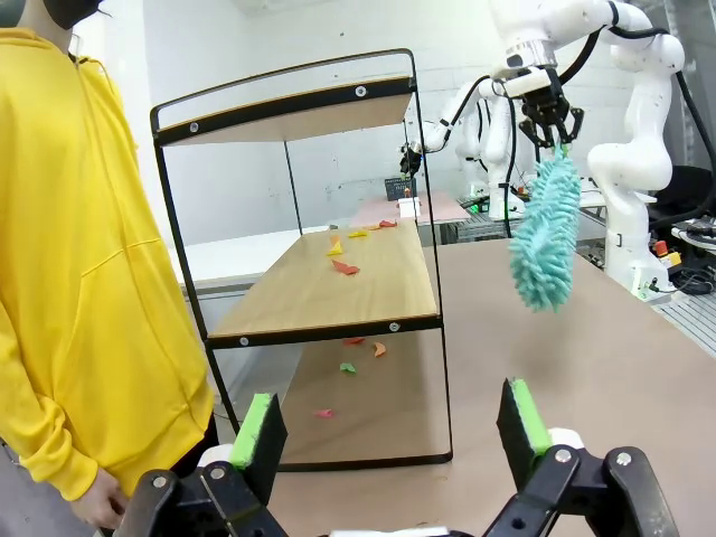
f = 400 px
Estimate the extra distance from the camera to point x=479, y=350 compared with point x=132, y=324. 4.7 in
Estimate the extra distance from the camera to point x=344, y=460 compared with point x=191, y=510. 12.0 in
Estimate the extra distance from the camera to point x=465, y=361 compared with point x=344, y=320. 8.1 in
